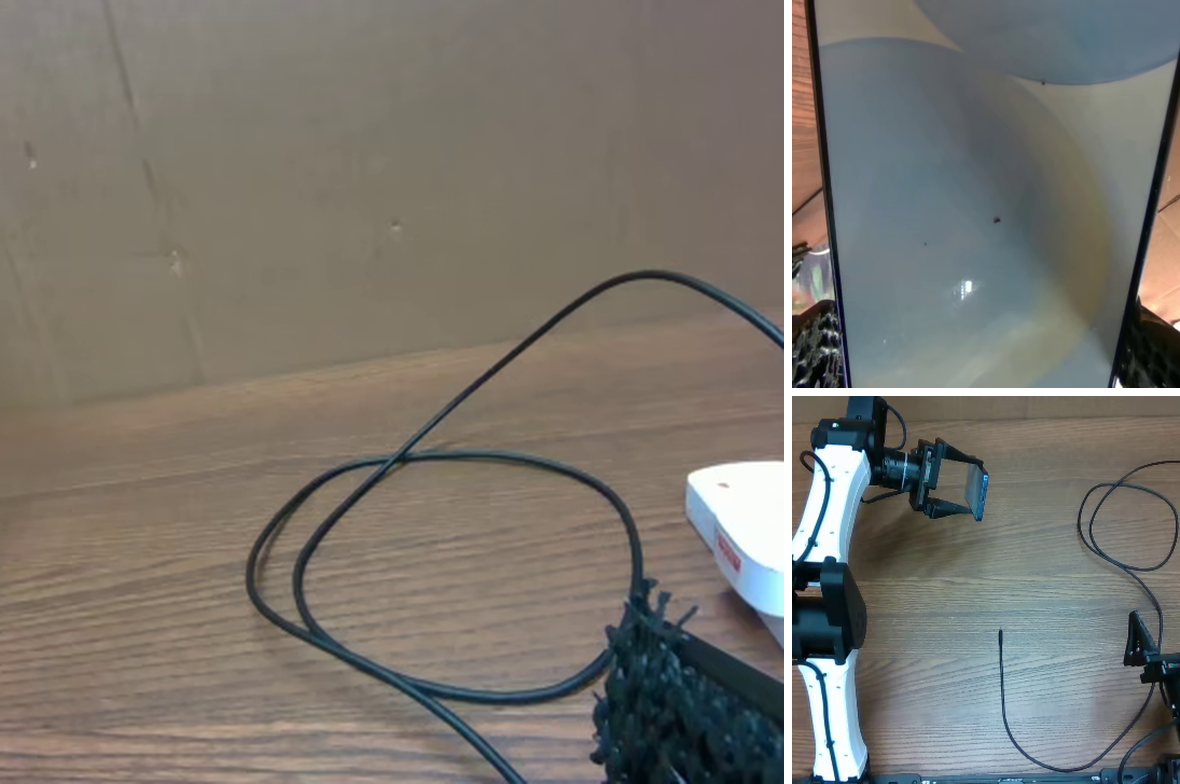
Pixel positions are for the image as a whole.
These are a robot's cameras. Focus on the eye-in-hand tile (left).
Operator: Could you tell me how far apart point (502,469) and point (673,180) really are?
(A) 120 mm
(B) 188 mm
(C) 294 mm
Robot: (C)
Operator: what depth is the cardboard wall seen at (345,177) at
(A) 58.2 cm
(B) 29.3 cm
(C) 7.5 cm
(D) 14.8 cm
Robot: (A)
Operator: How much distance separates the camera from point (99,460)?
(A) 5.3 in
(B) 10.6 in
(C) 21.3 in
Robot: (C)
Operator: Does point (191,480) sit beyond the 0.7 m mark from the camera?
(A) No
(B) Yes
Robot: (A)
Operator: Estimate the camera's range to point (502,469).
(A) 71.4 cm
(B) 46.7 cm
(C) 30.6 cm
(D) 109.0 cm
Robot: (B)
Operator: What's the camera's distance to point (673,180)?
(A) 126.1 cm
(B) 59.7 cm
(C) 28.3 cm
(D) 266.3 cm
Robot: (B)
